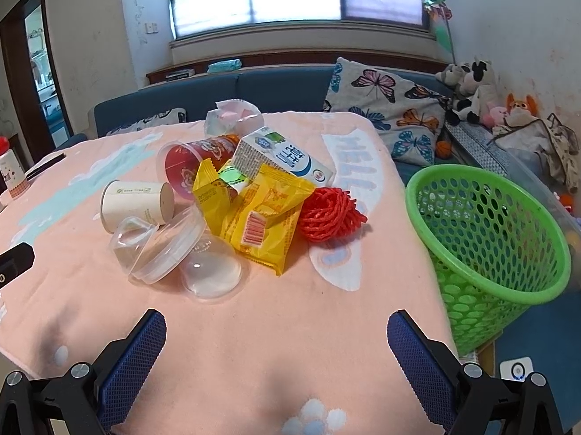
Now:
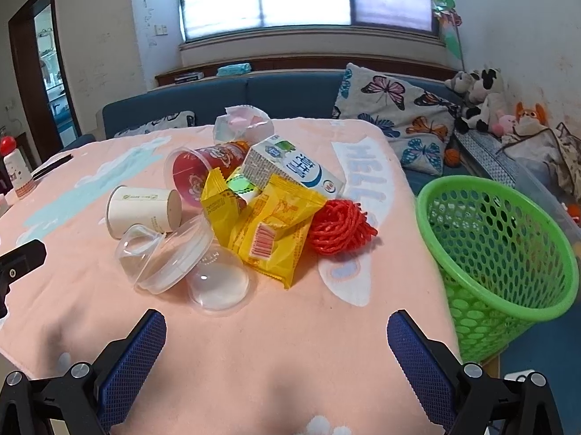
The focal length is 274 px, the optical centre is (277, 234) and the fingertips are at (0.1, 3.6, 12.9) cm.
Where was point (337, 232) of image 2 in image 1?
[327, 219]
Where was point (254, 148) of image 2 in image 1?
[244, 140]
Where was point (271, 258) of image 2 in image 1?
[262, 245]
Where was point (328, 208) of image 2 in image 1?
[317, 195]
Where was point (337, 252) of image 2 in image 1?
[327, 239]
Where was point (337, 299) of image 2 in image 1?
[328, 284]
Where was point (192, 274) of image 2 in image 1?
[185, 263]
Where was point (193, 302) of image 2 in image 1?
[187, 290]
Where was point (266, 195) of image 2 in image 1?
[256, 184]
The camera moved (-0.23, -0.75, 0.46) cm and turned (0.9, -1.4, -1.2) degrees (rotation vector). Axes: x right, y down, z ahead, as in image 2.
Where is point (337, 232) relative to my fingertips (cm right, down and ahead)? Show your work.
In image 1: (327, 219)
Lens distortion: small
Without the rotation = (327, 219) rotated by (-0.9, 1.4, 1.2) degrees = (334, 224)
Parallax in y = 224 - 232 = -8 px, too small to triangulate
Depth ≈ 24.0 cm
Right of the camera = (x - centre x) * depth / focal length = (337 - 277) * 24.0 / 274 = 5.3 cm
Down from the camera = (y - centre y) * depth / focal length = (232 - 234) * 24.0 / 274 = -0.2 cm
From the fingertips = (right, down, depth) - fingertips = (5.3, -0.2, 24.0) - (0.1, 3.6, 12.9) = (5.2, -3.8, 11.1) cm
Would the fingertips close on that exact spot? no
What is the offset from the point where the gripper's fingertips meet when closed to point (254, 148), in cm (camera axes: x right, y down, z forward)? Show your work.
In image 1: (244, 140)
Lens distortion: small
Without the rotation = (244, 140) rotated by (-0.9, 1.4, 1.2) degrees = (253, 144)
Parallax in y = 144 - 148 = -4 px, too small to triangulate
Depth ≈ 28.7 cm
Right of the camera ≈ -2.4 cm
Down from the camera ≈ -9.4 cm
From the fingertips = (right, down, depth) - fingertips = (-2.4, -9.4, 28.7) - (0.1, 3.6, 12.9) = (-2.5, -13.0, 15.8) cm
Would the fingertips close on that exact spot? no
